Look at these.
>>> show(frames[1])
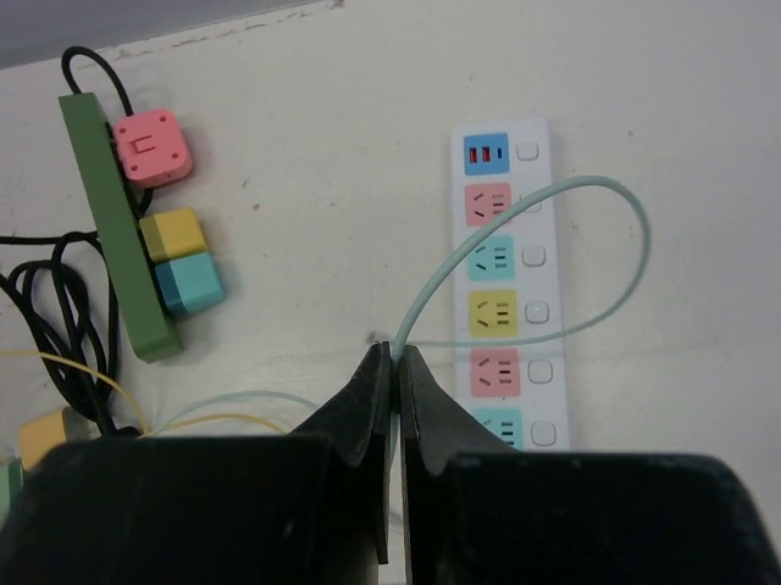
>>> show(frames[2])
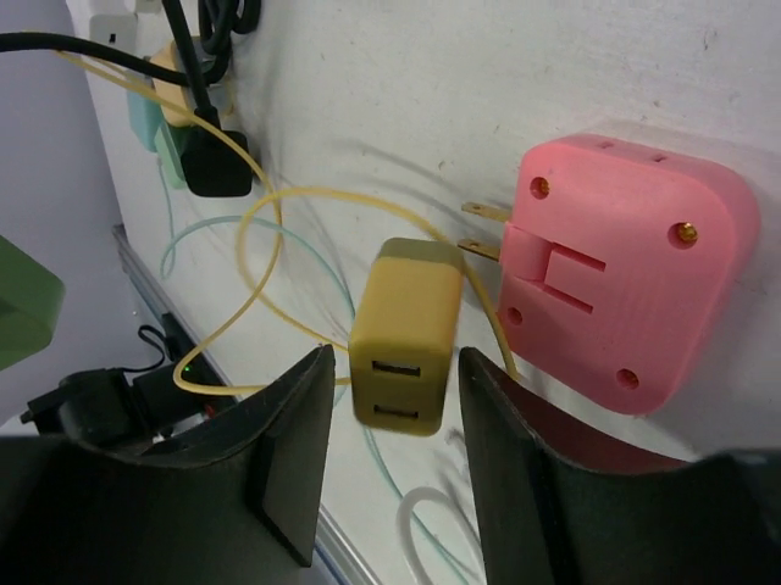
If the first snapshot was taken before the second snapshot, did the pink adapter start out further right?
No.

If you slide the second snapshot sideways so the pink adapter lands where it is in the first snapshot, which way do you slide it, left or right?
Left.

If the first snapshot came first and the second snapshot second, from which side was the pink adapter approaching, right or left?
Left.

